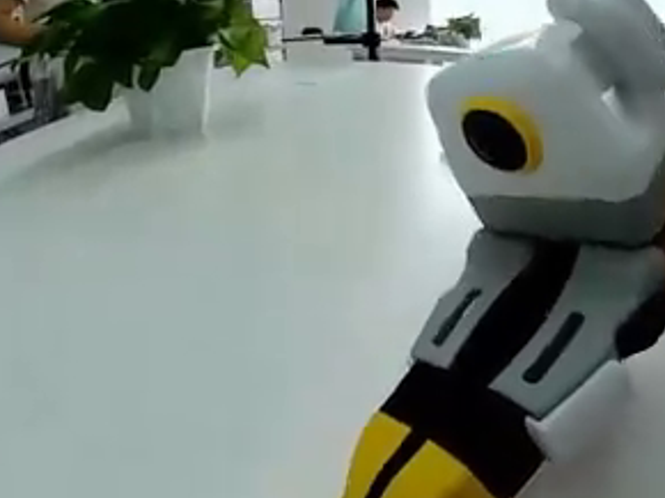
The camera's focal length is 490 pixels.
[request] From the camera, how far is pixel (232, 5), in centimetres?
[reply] 64.2 cm
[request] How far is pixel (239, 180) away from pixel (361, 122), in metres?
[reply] 0.282 m
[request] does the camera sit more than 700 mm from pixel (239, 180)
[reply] No
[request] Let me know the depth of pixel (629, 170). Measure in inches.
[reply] 4.5 in
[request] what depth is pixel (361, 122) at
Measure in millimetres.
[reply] 691 mm
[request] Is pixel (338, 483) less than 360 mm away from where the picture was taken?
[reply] Yes
